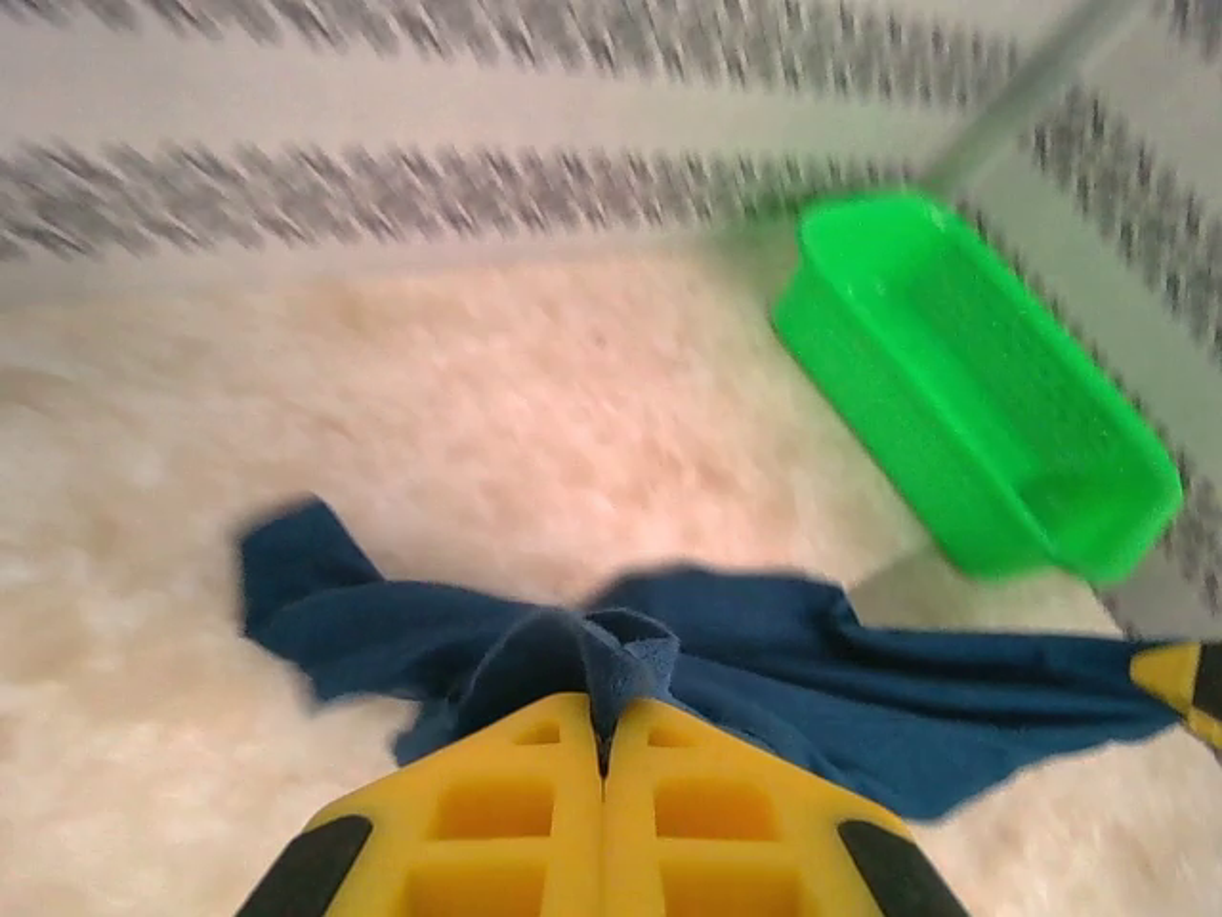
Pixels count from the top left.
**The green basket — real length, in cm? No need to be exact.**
37

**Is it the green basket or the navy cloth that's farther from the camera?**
green basket

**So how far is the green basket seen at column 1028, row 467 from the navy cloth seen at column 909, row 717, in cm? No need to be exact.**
40

